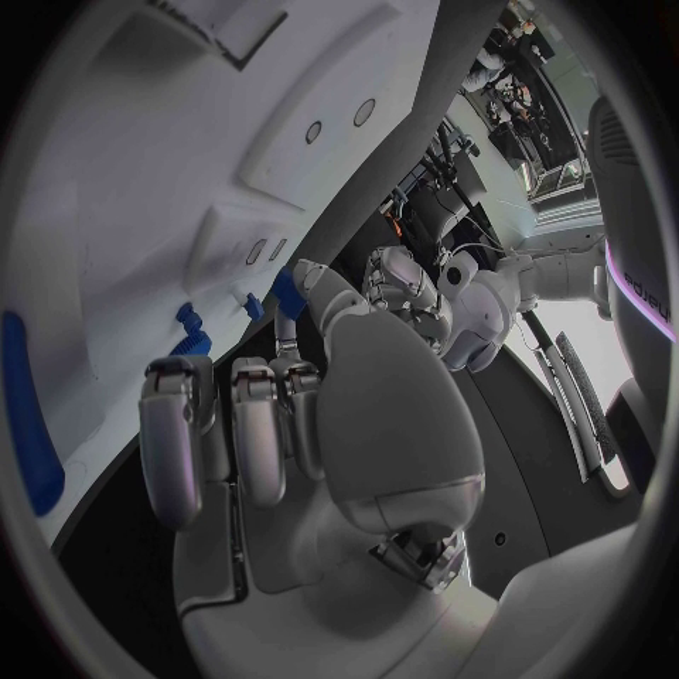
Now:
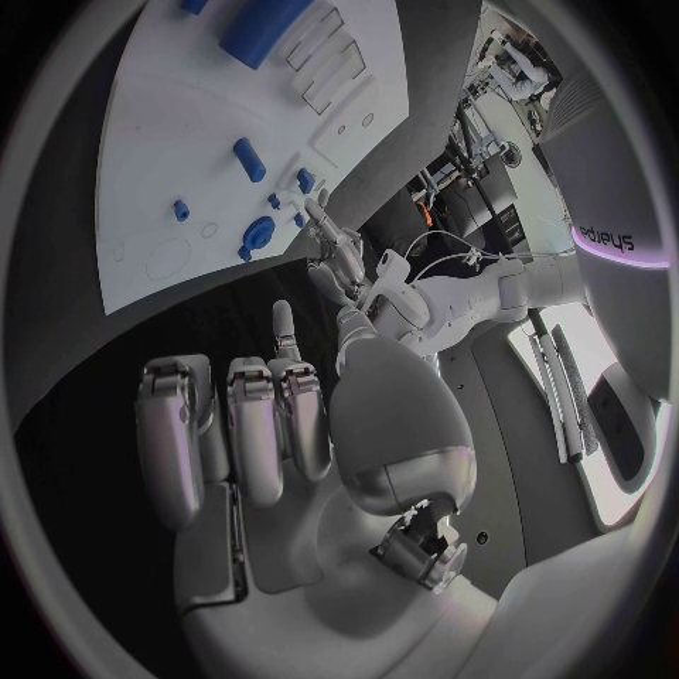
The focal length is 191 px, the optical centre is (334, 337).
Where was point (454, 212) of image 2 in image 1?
[424, 216]
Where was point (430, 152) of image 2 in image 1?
[412, 161]
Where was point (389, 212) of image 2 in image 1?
[358, 231]
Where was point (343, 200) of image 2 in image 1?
[314, 244]
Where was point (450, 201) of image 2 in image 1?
[419, 205]
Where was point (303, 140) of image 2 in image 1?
[219, 174]
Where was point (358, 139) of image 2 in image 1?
[343, 152]
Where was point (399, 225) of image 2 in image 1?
[371, 243]
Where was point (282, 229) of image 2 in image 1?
[229, 325]
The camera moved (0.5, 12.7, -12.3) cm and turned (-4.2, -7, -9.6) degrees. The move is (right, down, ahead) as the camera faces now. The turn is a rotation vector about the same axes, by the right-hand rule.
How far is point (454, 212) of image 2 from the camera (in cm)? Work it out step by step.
Match in image 1: (424, 216)
Lens distortion: too large to triangulate
Depth ≈ 130.5 cm
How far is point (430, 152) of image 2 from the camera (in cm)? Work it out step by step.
Match in image 1: (412, 161)
Lens distortion: too large to triangulate
Depth ≈ 48.9 cm
